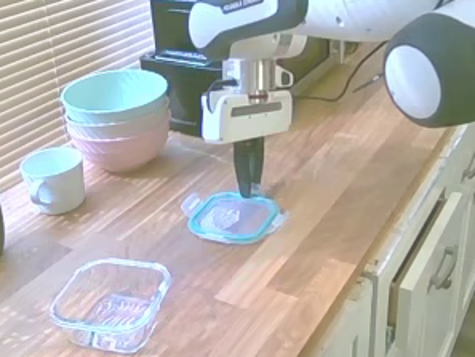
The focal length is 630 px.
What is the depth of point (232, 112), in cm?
96.8
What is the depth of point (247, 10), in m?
0.774
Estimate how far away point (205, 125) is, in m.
0.955
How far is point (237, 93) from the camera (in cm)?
97.0
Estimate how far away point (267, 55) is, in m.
0.896
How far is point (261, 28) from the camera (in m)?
0.758
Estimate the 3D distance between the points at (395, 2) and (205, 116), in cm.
40.0
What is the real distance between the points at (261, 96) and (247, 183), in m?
0.143
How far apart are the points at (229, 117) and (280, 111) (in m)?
0.132
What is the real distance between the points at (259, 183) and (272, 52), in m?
0.248
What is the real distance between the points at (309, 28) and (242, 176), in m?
0.363
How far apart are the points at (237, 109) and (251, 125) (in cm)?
4.3
